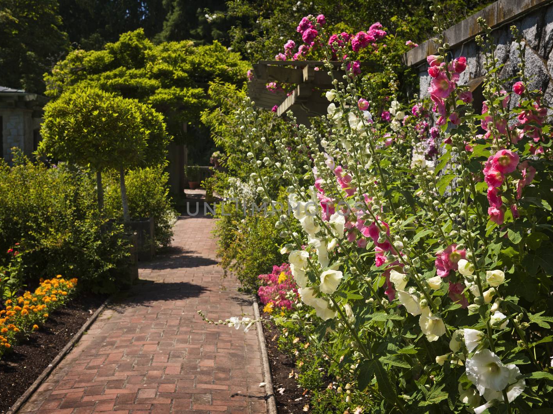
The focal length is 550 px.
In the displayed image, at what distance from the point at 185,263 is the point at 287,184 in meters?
2.41

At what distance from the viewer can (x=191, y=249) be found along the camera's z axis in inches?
460

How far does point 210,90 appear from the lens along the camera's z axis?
41.3ft

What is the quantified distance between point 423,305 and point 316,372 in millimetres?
2516

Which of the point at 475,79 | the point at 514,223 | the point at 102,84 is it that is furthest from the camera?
the point at 102,84

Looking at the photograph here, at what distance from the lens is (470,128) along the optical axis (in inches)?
91.8

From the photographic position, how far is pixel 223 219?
9091 mm

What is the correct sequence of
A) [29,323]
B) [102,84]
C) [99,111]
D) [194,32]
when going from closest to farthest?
1. [29,323]
2. [99,111]
3. [102,84]
4. [194,32]

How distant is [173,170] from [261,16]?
955 cm

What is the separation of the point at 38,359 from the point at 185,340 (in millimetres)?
1367

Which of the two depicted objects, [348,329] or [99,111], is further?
[99,111]

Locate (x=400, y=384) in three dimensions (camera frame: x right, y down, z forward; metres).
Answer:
(0.53, 0.76, 2.35)

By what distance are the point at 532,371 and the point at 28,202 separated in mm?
7160

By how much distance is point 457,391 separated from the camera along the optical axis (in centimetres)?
190

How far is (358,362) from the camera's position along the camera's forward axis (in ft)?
7.53

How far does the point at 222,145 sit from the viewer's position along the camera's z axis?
11.9 m

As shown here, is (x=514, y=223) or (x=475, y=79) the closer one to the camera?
(x=514, y=223)

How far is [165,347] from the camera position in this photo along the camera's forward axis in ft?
17.5

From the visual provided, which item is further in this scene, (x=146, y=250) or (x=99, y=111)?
(x=146, y=250)

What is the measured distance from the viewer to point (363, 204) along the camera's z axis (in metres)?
2.08

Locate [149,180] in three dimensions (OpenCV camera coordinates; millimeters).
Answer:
(-2630, -547, 11382)

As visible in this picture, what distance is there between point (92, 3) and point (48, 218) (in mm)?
25194

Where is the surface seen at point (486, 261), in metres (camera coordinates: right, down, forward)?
(0.77, 0.20, 2.01)
